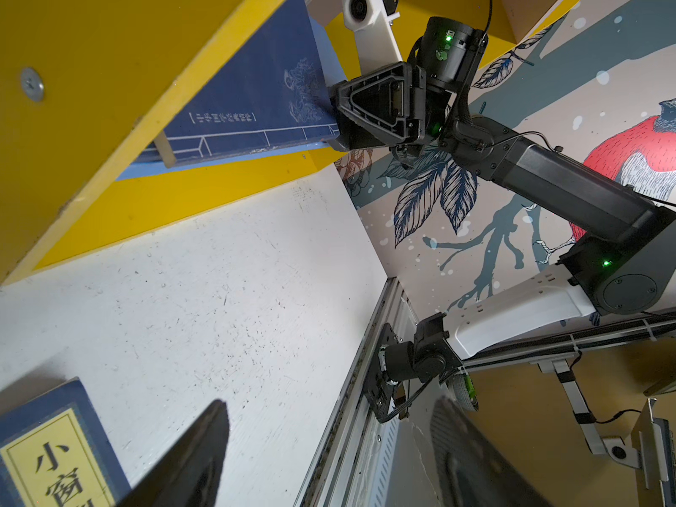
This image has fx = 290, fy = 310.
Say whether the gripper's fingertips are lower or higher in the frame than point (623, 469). Higher
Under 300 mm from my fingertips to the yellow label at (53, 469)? Yes
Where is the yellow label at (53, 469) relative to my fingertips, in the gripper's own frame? Left: 154 mm, down: 89 mm and forward: 31 mm
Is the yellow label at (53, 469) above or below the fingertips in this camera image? Below
